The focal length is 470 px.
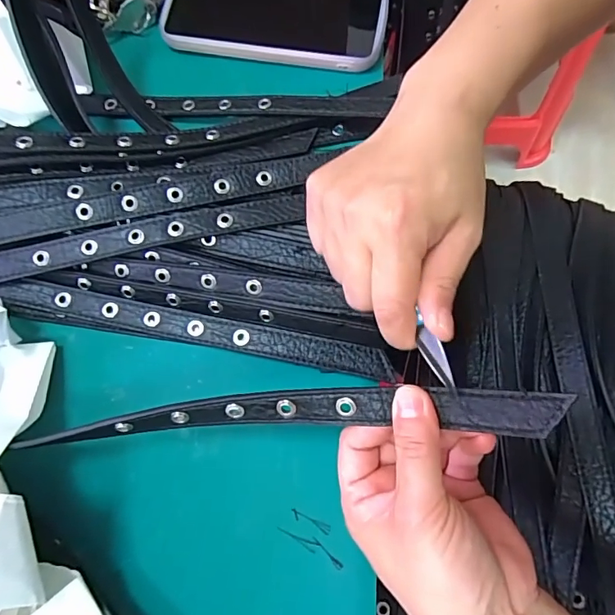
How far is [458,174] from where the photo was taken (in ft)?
0.695

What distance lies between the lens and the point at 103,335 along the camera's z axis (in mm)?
306

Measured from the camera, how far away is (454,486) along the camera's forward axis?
0.239 m

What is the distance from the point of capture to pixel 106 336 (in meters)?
0.306

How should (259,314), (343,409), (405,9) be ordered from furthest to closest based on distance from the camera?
(405,9), (259,314), (343,409)

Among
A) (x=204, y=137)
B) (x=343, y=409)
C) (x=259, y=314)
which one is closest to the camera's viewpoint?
(x=343, y=409)

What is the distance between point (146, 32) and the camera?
382 mm

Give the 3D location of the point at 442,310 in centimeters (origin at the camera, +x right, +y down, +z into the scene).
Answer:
(6.1, 0.2, 21.3)

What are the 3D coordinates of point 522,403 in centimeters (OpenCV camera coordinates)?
(9.0, 4.0, 19.9)

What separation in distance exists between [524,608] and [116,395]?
0.795 ft

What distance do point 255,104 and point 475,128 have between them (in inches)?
6.95

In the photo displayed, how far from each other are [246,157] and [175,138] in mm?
50

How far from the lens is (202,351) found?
0.299m

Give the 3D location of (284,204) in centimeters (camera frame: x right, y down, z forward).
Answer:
(-1.5, -6.6, 30.2)

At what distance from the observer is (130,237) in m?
0.293

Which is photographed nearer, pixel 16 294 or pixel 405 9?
pixel 16 294

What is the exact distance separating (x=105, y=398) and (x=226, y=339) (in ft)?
0.280

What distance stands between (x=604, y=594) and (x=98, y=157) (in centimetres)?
42.3

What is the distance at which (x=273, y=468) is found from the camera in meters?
0.280

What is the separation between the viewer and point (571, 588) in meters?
0.294

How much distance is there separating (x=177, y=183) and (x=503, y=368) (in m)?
0.256

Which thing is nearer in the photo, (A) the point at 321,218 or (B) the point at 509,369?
(A) the point at 321,218
